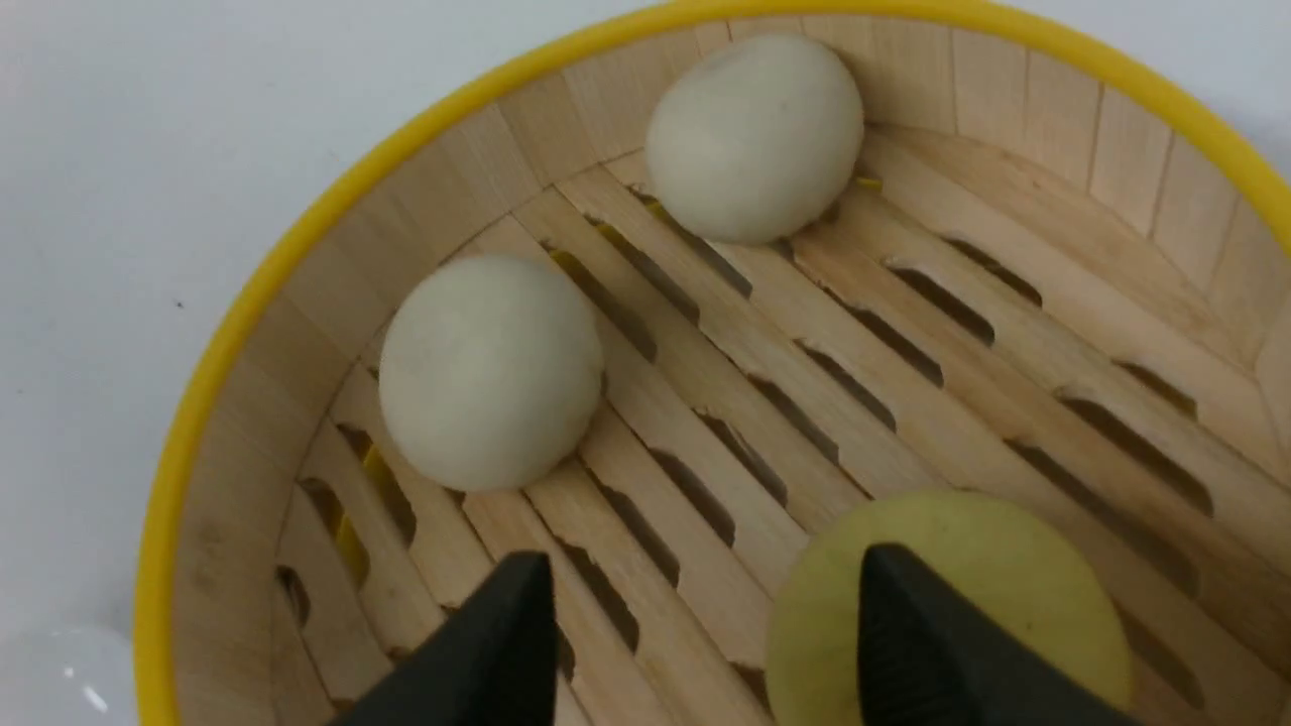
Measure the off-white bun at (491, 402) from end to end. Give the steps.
Real span ≈ 5.2 cm
Opposite edges: (491, 256), (491, 489)
Apparent span = 489 − 256 = 233 px
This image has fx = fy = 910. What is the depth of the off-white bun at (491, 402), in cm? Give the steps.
Depth = focal length × real span ÷ apparent span = 910 × 5.2 ÷ 233 = 20.3 cm
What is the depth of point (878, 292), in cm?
21.9
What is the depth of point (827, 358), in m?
0.22
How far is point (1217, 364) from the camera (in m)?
0.18
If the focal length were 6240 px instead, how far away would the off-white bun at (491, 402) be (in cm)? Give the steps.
Depth = focal length × real span ÷ apparent span = 6240 × 5.2 ÷ 233 = 139.3 cm
